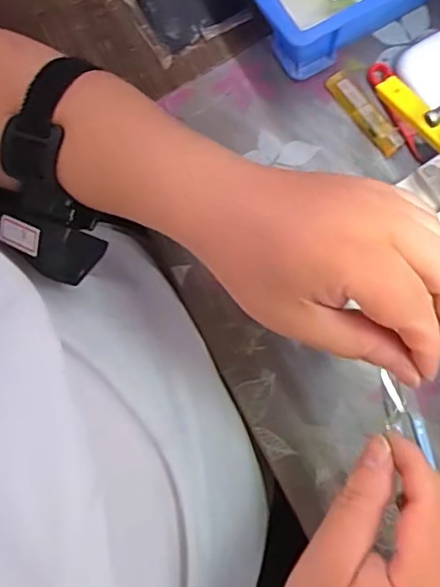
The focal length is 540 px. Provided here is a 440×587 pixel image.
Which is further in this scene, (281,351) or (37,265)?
(281,351)

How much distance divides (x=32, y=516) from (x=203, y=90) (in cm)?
30.1

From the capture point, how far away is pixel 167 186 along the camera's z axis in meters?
0.263

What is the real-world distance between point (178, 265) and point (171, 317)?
0.043m

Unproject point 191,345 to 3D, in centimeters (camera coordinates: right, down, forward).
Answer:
(-1.8, 3.2, 39.2)

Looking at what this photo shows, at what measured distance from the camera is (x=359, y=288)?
20.8cm

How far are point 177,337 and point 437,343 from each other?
19.9 centimetres

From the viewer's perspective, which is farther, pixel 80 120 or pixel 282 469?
pixel 282 469

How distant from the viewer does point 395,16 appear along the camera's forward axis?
386mm

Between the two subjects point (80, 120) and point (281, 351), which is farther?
point (281, 351)

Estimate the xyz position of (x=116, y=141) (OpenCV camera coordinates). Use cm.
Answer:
(-5.3, -7.9, 27.2)

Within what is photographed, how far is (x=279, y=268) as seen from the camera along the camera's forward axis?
0.217 metres

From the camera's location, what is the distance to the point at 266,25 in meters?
0.412

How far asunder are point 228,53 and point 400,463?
0.324 meters

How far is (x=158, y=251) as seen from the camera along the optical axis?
413 mm

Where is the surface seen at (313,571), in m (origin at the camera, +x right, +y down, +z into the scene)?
(0.040, 0.109, 0.251)

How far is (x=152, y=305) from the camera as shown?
14.91 inches

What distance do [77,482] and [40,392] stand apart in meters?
0.045

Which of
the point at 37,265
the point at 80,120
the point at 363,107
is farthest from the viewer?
the point at 363,107

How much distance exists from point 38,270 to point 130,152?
8.6 cm

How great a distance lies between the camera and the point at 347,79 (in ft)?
1.286

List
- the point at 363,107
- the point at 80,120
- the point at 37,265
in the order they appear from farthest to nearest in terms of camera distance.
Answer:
the point at 363,107
the point at 37,265
the point at 80,120

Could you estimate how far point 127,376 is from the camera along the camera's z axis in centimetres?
32.8
